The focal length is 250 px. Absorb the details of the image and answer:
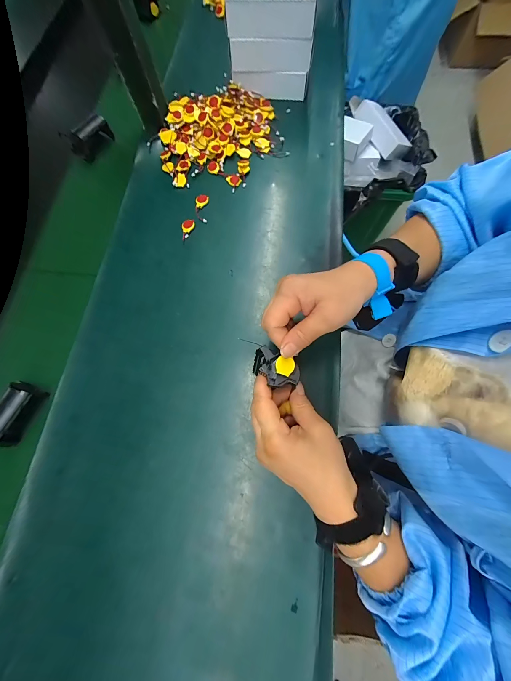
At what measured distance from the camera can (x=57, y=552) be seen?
0.270 m

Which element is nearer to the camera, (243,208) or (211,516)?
(211,516)

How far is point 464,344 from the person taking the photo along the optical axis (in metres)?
0.214

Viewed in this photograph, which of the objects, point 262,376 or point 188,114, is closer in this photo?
point 262,376

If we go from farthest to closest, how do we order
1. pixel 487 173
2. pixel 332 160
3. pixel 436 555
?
pixel 332 160 → pixel 487 173 → pixel 436 555

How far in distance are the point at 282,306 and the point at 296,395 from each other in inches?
3.88

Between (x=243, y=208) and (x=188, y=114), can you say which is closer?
(x=243, y=208)

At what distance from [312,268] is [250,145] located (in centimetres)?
26.6

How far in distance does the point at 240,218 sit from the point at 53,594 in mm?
508

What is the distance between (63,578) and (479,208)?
22.03 inches

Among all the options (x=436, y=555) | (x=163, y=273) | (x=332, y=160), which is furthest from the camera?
(x=332, y=160)

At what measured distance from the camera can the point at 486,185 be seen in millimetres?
249

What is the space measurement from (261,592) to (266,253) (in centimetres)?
41.1

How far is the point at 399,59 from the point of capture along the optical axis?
2.388 ft

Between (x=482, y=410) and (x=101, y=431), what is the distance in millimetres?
386

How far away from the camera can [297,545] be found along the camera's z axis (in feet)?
0.897

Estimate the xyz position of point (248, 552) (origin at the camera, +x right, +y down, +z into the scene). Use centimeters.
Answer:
(-0.7, 22.7, 27.3)

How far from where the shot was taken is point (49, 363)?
37.4 cm

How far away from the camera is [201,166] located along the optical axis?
17.32 inches

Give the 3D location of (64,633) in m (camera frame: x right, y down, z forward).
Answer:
(-0.192, 0.294, 0.255)

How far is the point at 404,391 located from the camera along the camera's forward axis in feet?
0.801

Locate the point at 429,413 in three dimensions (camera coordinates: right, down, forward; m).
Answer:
(0.153, 0.064, 0.223)

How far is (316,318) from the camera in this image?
0.239 meters
